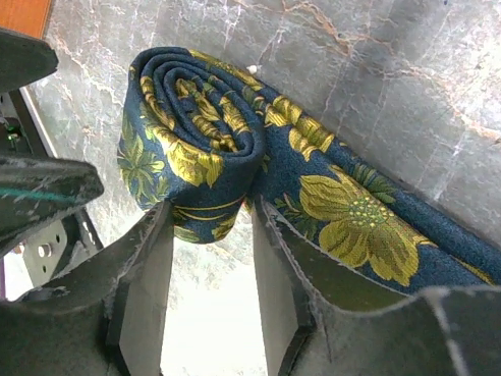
the floral cloth at (223, 146) ahead of fingertips along the approach axis (cm):
1.5
side offset from the gripper to the floral cloth at (223, 146) (cm; positive means left):
-0.4
